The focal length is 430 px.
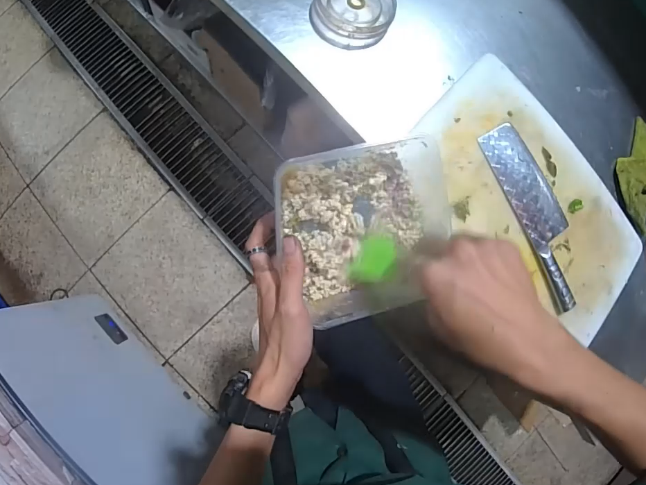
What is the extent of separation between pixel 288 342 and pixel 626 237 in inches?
24.64

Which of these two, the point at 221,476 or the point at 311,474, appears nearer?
the point at 221,476

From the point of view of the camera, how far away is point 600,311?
0.594 metres

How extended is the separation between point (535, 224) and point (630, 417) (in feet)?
1.223

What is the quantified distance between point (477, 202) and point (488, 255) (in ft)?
0.980

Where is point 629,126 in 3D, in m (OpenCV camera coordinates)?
(0.582, -0.236, 0.637)

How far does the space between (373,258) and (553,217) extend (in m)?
0.327

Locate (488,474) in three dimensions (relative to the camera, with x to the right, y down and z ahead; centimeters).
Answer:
(64.0, 87.3, 136.5)

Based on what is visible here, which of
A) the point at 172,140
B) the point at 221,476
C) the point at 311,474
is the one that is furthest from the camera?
the point at 172,140

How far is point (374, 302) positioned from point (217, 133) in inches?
42.00

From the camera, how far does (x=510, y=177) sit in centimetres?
56.8

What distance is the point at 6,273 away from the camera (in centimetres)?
115.5

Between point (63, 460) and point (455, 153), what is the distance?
2.404ft

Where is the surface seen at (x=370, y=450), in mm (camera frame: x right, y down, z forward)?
(54, 235, 441)

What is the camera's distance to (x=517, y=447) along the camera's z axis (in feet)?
4.534

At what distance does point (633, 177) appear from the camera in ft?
1.950

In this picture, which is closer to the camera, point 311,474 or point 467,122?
point 311,474

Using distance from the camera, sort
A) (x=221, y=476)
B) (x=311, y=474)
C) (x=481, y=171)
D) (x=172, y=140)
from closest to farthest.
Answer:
(x=221, y=476) < (x=311, y=474) < (x=481, y=171) < (x=172, y=140)

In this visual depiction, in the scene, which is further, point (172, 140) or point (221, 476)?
point (172, 140)

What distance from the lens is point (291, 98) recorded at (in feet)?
2.936

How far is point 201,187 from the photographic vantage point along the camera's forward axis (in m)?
1.354

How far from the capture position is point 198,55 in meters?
1.087

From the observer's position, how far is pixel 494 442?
1375 mm
